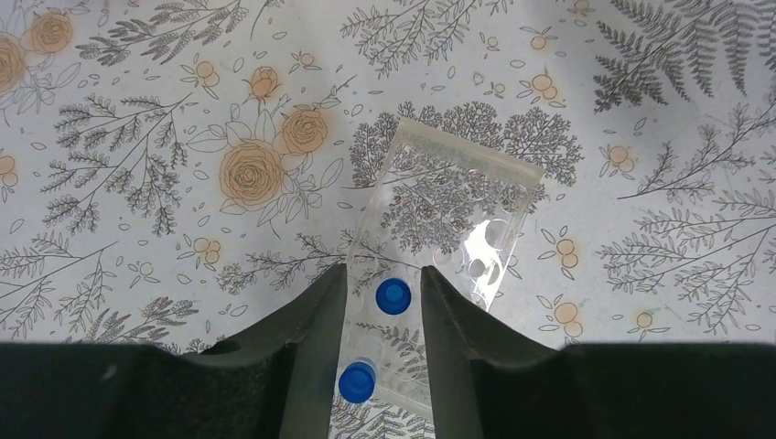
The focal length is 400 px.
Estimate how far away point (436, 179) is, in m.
0.228
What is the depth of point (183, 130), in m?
0.238
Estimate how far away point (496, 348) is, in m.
0.074
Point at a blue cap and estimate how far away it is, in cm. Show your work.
Location: (357, 379)
Opposite edges: (356, 361), (356, 402)
Size in pixels = 402 - 361 = 41 px
Physical size: about 1.4 cm
Distance from the camera = focal length * physical size / size in pixels = 400 * 1.4 / 41 = 13.7 cm
